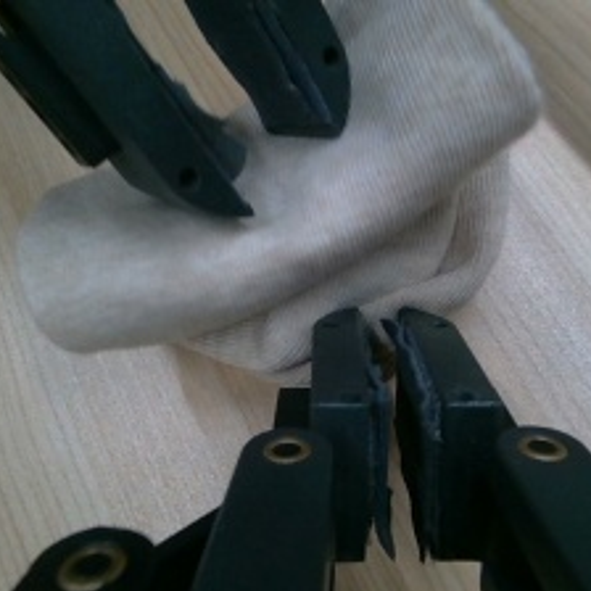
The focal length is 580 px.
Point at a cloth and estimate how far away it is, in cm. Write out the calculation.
Pixel: (381, 204)
Edges: (108, 347), (528, 63)
Size in the image = √((528 - 108)² + (347 - 63)²) = 507 px
True size ≈ 7.9 cm
Distance = focal length · true size / size in the image = 580 · 7.9 / 507 = 9.0 cm
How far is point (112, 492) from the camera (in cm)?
11.4
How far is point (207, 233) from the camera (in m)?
0.093
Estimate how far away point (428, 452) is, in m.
0.064
